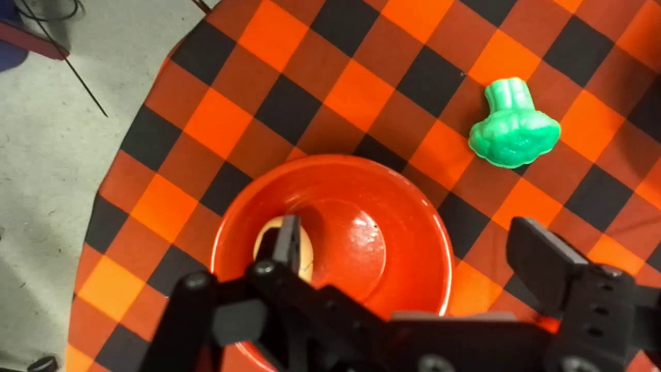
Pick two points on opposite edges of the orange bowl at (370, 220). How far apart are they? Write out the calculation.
True span ≈ 14.7 cm
Opposite edges: (230, 205), (452, 256)
Span in pixels = √((452 − 230)² + (256 − 205)²) = 228 px
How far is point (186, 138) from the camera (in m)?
0.296
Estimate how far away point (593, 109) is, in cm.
29.0
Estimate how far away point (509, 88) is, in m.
0.265
